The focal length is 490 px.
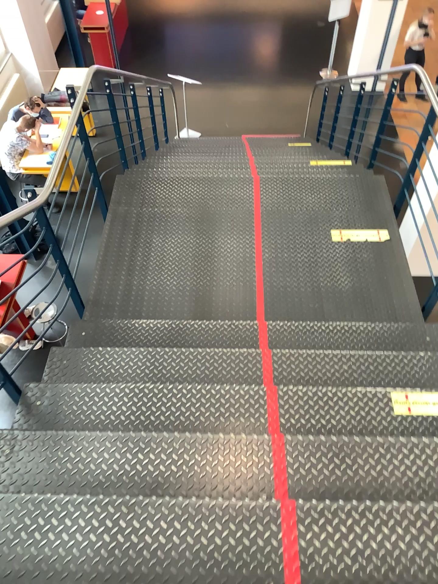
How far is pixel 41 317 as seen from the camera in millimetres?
2494

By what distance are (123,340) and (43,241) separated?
680mm

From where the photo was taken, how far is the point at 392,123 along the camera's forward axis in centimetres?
377

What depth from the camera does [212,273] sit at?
330cm

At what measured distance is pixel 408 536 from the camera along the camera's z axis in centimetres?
151

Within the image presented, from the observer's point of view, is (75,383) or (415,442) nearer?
(415,442)

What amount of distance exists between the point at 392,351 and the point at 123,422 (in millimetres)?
1465

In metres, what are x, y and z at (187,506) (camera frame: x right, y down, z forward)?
(-0.10, 0.72, 1.59)

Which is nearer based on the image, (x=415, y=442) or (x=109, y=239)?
(x=415, y=442)

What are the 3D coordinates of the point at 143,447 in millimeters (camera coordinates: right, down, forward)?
(-289, 627, 1888)

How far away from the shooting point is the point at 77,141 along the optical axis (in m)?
3.18

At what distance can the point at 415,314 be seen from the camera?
9.90 feet

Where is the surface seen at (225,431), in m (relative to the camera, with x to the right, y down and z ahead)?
(0.03, 0.59, 1.98)

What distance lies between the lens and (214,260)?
11.1 feet

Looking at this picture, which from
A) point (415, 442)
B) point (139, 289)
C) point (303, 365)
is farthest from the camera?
point (139, 289)

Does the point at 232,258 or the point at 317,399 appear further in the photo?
the point at 232,258

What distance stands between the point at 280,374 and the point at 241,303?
30.7 inches

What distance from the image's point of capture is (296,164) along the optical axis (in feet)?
14.9

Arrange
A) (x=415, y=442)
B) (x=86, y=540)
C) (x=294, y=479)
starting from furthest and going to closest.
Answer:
(x=415, y=442) → (x=294, y=479) → (x=86, y=540)

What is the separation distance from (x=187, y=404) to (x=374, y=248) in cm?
194

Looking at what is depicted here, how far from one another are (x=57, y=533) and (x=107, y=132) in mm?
3219

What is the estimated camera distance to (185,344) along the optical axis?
105 inches

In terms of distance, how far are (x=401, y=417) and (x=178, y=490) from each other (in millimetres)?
1007
